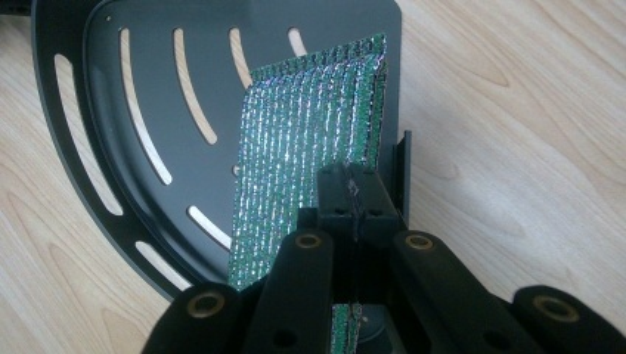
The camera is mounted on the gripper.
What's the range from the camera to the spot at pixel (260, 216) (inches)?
6.4 inches

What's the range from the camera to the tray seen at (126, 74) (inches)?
8.8 inches

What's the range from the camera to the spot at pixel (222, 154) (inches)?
8.3 inches

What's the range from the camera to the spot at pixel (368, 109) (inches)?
4.6 inches

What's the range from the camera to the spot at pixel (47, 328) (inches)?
8.4 inches

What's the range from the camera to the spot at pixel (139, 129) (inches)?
8.6 inches

